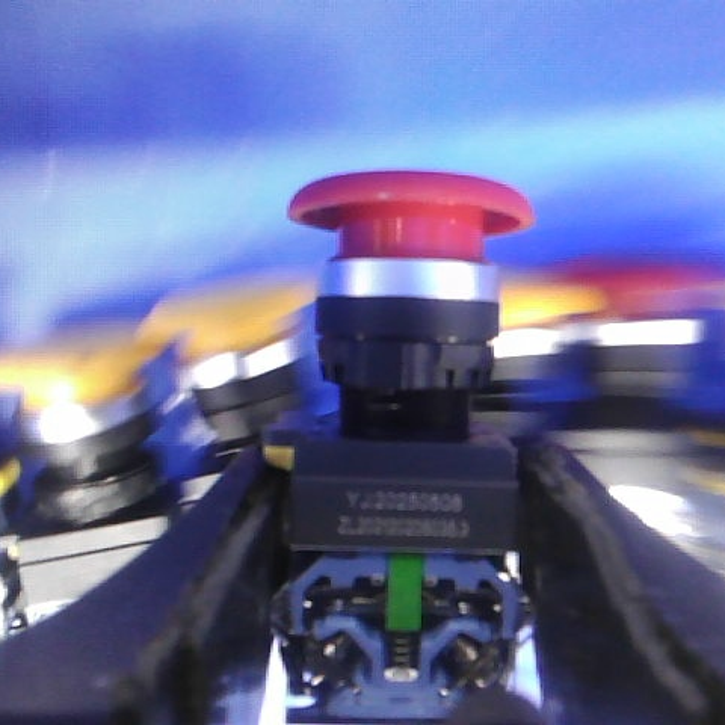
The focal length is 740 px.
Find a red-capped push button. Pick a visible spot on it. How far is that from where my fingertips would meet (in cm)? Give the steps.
Where the fingertips would meet: at (395, 544), depth ≈ 11.6 cm
Red-capped push button: at (425, 215), depth ≈ 10.0 cm
Forward = object depth - fingertip depth = 10.0 - 11.6 = -1.6 cm
Right of the fingertips ≈ 0.4 cm
Down from the fingertips ≈ -4.9 cm
Straight-line distance = √(forward² + right² + down²) = √((-1.6)² + 0.4² + (-4.9)²) = 5.2 cm
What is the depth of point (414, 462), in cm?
9.8
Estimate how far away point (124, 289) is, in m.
0.190
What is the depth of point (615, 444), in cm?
16.9
